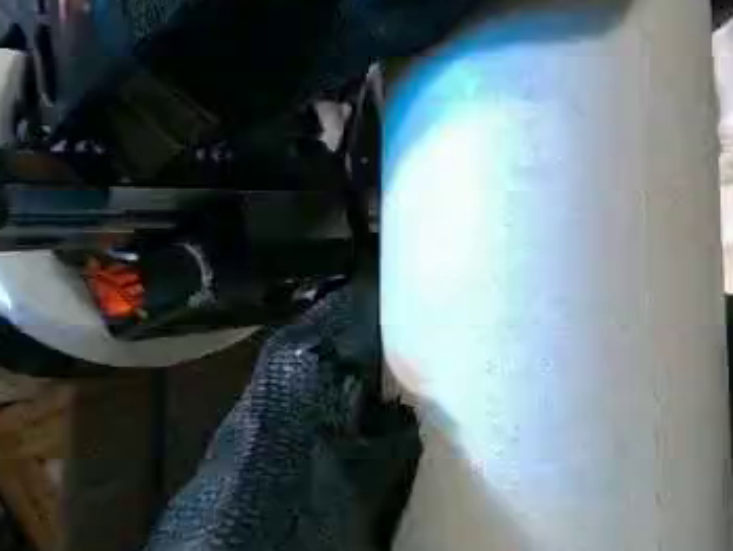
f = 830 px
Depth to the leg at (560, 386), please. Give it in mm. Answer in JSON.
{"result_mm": 78}
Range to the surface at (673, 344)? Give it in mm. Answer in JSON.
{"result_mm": 80}
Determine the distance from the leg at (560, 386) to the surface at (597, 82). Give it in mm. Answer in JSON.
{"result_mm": 31}
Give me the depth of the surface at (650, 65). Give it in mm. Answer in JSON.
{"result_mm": 81}
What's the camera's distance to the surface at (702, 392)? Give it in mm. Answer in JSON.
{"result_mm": 81}
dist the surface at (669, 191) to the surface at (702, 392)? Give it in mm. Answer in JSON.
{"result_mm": 21}
